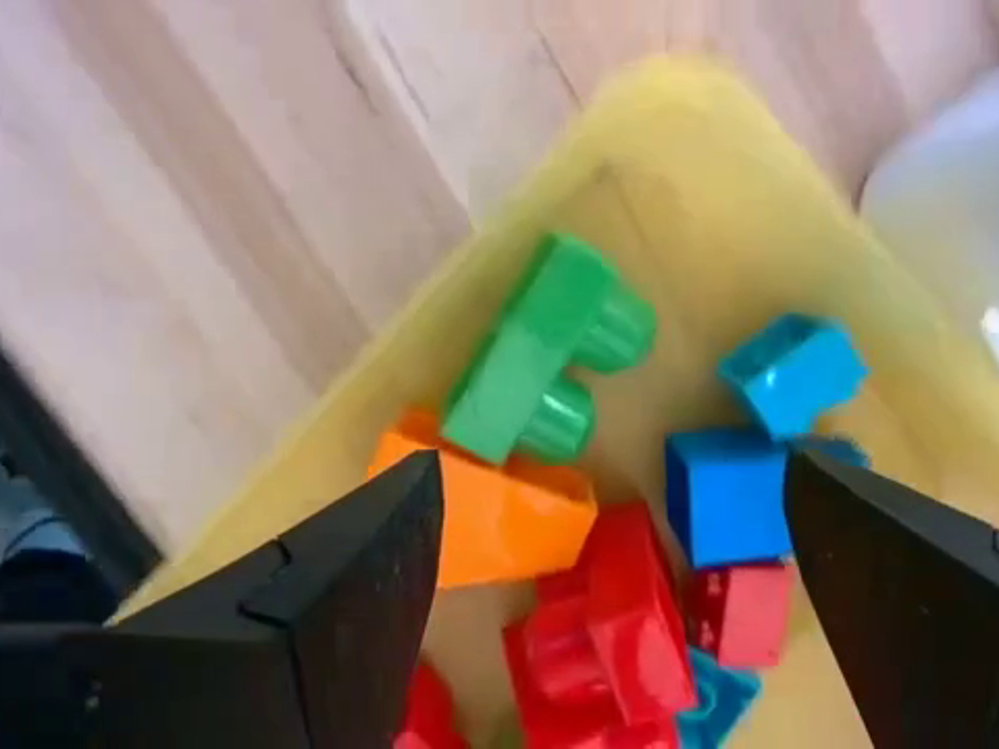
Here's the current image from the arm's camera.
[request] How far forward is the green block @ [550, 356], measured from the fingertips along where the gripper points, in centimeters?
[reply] Approx. 7.5 cm
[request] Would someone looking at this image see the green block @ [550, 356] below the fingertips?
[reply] No
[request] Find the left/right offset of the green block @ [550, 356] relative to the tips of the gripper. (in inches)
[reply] Left: 0.6 in
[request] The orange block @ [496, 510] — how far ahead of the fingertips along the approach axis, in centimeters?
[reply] Approx. 6.6 cm
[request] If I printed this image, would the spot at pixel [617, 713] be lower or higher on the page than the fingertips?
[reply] Lower
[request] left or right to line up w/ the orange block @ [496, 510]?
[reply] Left
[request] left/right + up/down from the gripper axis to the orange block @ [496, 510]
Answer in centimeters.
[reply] Left: 3.0 cm, down: 4.6 cm
